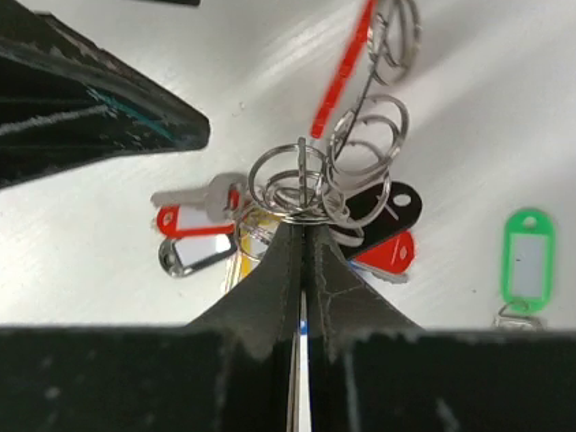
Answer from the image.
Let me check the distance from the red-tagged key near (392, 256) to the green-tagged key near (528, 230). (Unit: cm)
6.4 cm.

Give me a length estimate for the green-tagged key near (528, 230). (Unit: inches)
1.9 in.

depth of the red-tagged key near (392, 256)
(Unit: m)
0.255 m.

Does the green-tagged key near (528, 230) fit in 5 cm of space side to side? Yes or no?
Yes.

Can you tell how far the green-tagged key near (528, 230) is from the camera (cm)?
24.7 cm.

